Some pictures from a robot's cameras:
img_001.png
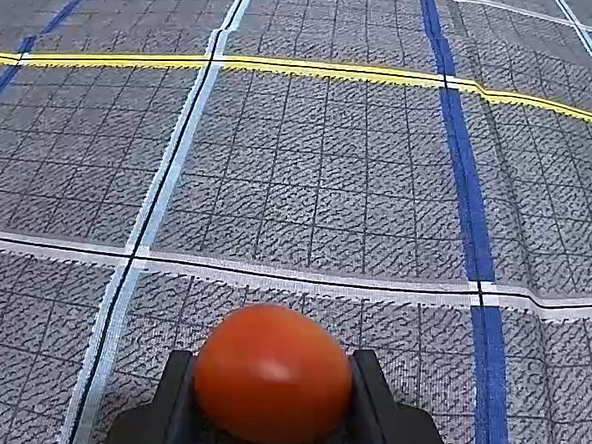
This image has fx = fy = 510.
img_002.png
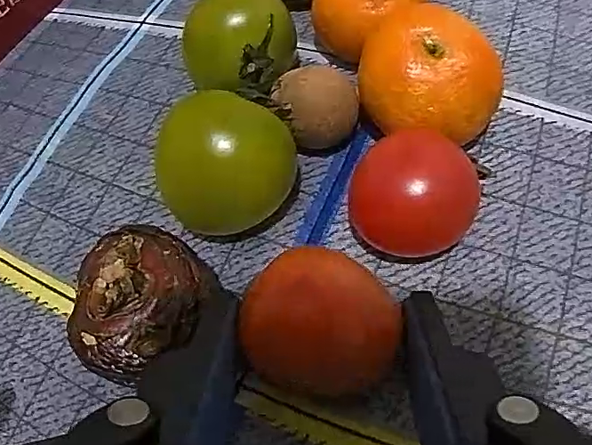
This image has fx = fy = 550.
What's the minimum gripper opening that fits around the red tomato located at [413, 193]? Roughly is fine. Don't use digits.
three centimetres
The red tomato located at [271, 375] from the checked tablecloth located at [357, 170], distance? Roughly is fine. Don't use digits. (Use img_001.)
ten centimetres
